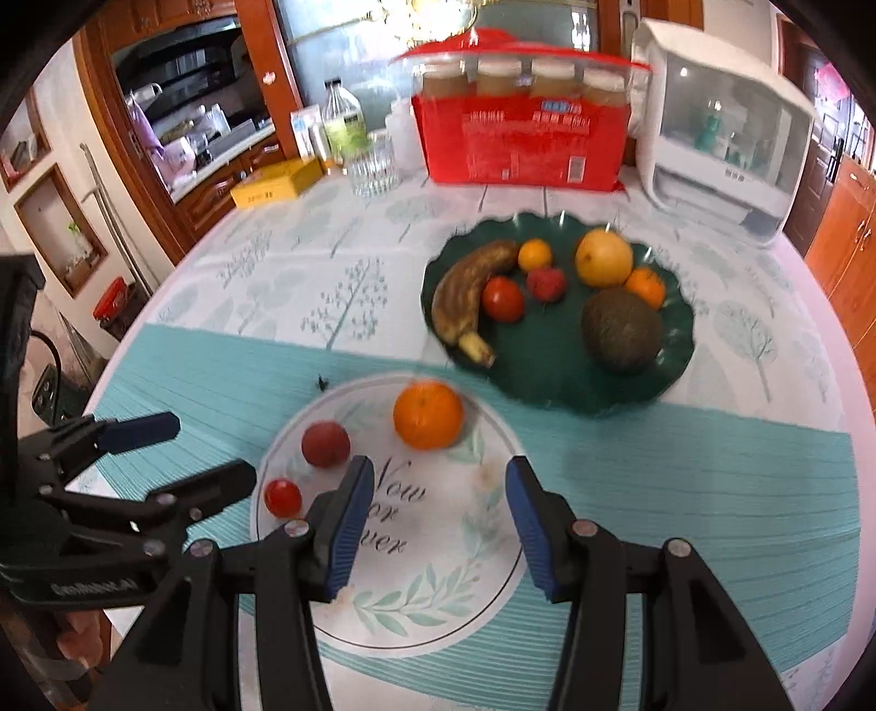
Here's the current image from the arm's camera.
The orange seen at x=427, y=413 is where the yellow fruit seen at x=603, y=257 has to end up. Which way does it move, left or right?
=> Left.
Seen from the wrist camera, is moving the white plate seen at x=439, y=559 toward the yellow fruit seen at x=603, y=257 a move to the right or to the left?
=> Right.
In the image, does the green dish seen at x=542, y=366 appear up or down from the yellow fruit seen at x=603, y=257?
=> Down.
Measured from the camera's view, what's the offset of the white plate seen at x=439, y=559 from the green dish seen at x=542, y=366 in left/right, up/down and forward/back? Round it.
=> Left by 3 in, down by 5 in, back by 2 in.
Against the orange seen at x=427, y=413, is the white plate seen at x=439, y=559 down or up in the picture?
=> Down.
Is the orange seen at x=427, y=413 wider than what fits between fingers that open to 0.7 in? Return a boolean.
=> True
